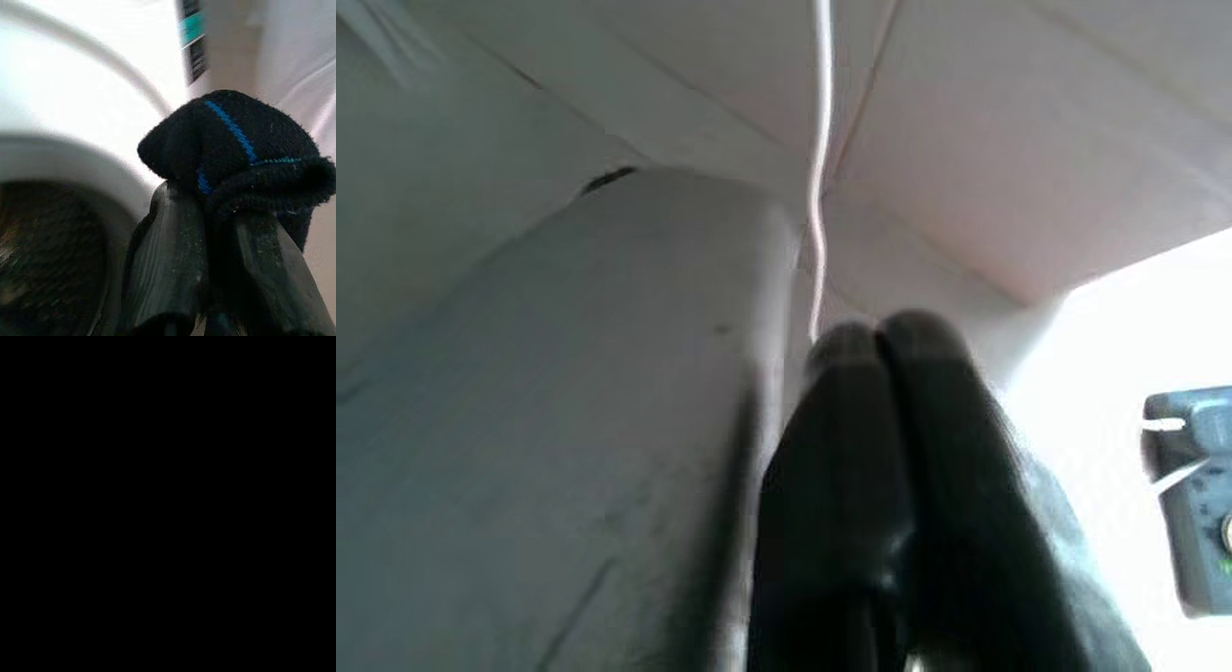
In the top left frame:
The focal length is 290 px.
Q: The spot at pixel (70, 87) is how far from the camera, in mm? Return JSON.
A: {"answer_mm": 163}
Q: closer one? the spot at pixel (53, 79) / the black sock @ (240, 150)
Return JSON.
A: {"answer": "black sock @ (240, 150)"}
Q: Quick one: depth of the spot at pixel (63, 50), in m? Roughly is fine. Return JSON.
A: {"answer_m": 0.15}
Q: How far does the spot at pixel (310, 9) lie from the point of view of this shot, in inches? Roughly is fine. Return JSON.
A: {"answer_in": 6}
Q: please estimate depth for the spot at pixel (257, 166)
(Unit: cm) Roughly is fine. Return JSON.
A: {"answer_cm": 6}
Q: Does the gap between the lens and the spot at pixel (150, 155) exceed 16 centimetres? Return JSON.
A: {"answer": false}
